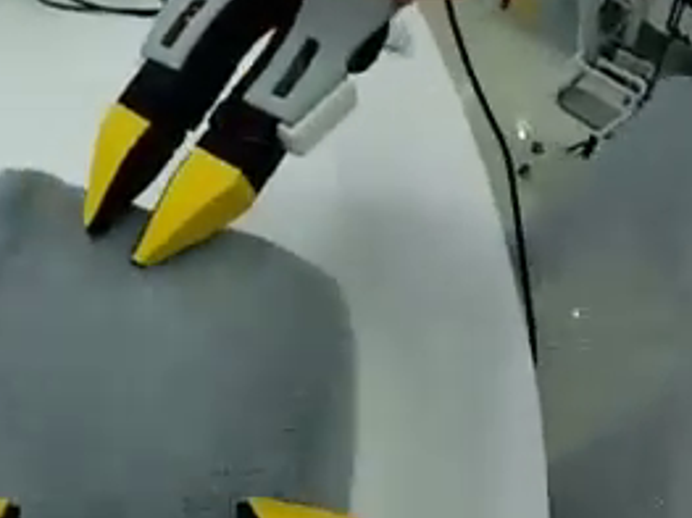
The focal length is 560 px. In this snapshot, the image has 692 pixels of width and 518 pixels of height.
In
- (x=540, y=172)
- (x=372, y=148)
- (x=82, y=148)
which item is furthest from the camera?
(x=540, y=172)

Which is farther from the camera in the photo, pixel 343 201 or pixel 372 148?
pixel 372 148

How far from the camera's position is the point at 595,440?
0.25 meters

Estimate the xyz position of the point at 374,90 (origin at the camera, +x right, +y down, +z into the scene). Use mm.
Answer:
(33, -154, 506)

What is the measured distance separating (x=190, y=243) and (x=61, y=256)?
0.161ft

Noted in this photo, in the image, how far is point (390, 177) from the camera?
385mm

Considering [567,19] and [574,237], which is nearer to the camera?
[574,237]

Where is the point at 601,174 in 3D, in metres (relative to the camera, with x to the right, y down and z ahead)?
(0.178, -0.053, 0.348)

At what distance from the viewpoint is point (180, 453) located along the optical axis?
0.469ft

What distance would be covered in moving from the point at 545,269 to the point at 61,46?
16.50 inches

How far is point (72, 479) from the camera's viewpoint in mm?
126

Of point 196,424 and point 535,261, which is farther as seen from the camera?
point 535,261

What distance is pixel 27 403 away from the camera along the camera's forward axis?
0.14m

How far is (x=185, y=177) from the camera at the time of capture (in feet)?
0.64

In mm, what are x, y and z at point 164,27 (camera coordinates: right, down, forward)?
(-72, -99, 213)

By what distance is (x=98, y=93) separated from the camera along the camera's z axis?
36.0 cm

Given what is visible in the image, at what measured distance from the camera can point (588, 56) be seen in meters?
2.21

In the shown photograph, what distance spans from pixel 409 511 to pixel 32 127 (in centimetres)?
30.8

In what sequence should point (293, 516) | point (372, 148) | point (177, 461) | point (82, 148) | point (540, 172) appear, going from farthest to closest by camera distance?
point (540, 172)
point (372, 148)
point (82, 148)
point (177, 461)
point (293, 516)

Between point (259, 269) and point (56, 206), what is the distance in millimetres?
87

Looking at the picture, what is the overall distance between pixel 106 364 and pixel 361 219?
203mm

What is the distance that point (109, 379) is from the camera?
154mm

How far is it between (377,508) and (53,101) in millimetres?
327
